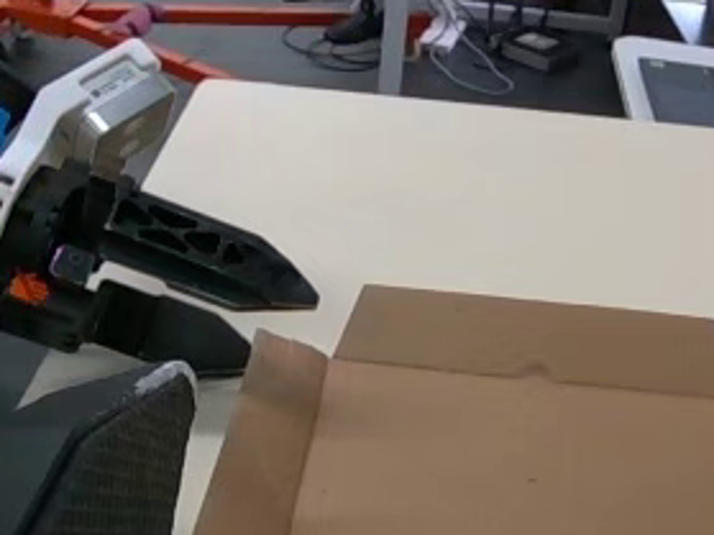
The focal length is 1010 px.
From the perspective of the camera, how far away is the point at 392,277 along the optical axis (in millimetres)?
491

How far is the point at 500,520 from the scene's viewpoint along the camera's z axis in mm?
359

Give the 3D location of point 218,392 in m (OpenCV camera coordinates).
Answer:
(-0.056, 0.051, 0.413)

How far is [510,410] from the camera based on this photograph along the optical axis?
16.15 inches

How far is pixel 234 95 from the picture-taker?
656 mm

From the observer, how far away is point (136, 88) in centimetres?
37.4

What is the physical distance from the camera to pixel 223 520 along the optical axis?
0.334 m

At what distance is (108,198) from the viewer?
1.201 feet

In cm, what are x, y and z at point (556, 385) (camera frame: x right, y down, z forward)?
(8.7, 5.1, 42.5)

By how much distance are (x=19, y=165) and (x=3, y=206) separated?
0.015 meters

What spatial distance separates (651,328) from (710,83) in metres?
0.709

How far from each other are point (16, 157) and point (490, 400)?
0.672 feet

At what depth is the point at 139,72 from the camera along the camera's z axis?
1.241 ft

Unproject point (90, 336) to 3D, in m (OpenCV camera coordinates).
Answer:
(-0.105, 0.028, 0.407)

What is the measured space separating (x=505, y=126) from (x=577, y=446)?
0.301 m

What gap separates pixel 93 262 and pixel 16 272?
0.027m

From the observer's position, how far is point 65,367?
417 mm
